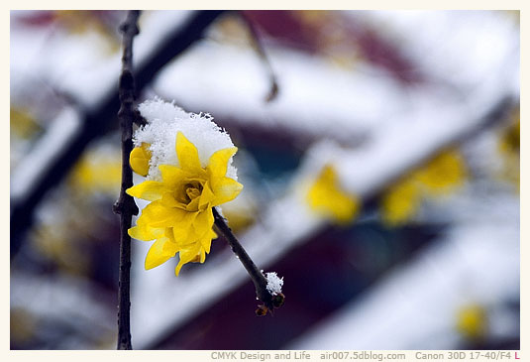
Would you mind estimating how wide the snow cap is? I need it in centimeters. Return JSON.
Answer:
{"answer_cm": 2.3}
